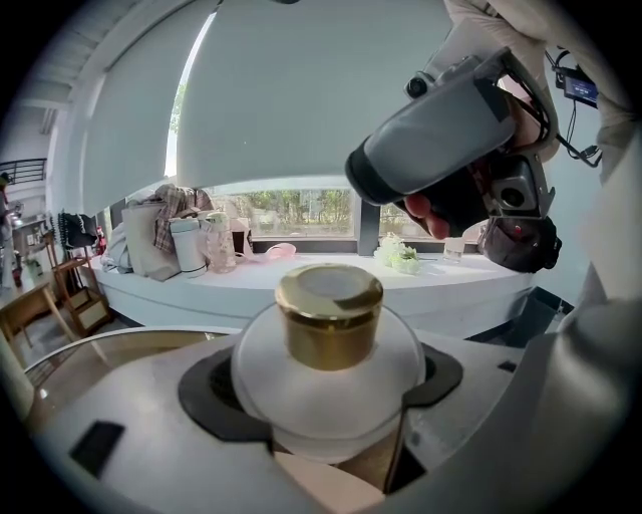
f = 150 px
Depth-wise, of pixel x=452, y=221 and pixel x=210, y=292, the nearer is pixel x=452, y=221.
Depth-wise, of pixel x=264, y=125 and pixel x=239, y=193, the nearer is pixel x=264, y=125.
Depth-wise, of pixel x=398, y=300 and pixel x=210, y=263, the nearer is pixel x=398, y=300.
